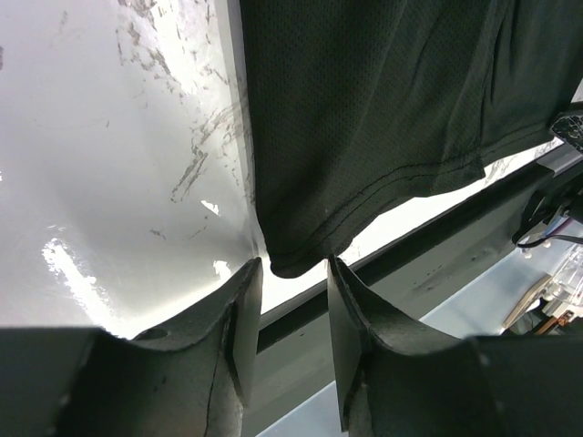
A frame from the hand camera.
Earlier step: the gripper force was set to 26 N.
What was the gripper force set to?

The gripper force was set to 26 N.

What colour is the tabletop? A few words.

White or light grey

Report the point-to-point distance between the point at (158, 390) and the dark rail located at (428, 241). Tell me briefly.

approx 9.6 inches

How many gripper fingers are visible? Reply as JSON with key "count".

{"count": 2}

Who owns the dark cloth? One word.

Unknown

